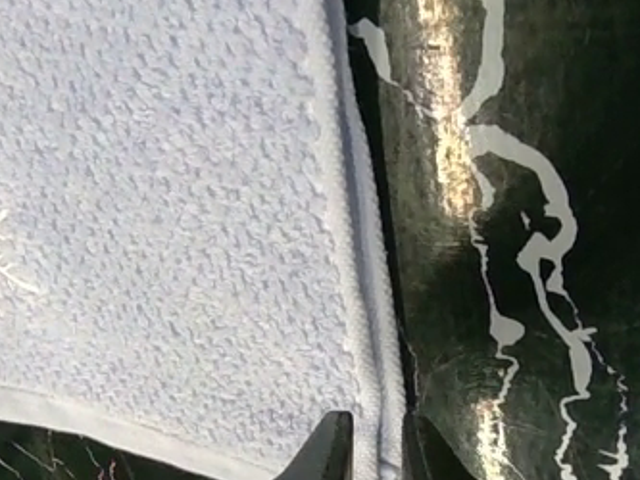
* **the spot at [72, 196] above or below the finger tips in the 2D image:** above
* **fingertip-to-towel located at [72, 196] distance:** 0.089 m
